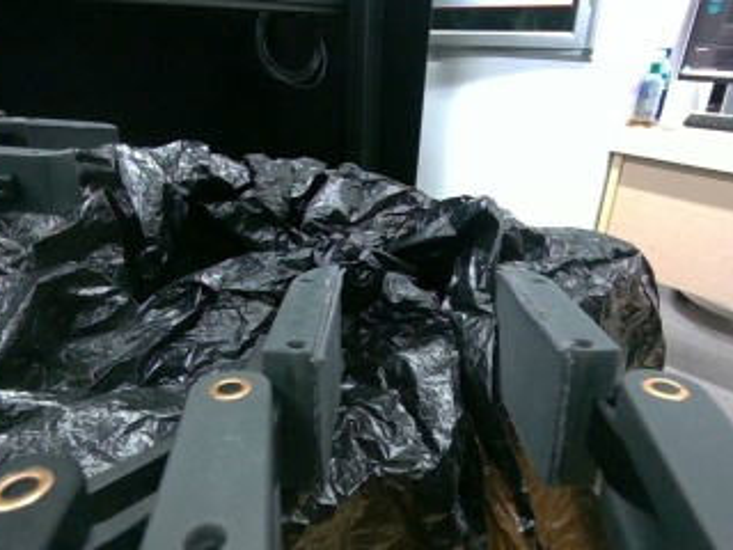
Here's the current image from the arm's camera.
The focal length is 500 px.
(1) The point at (269, 422) and the point at (722, 326): distance? [cm]
Solution: 215.6 cm
(2) Tell me: the point at (294, 177) or the point at (269, 422), which is nearer the camera?
Solution: the point at (269, 422)
(3) Depth estimate for the point at (722, 326), please. [cm]
Solution: 176.9 cm
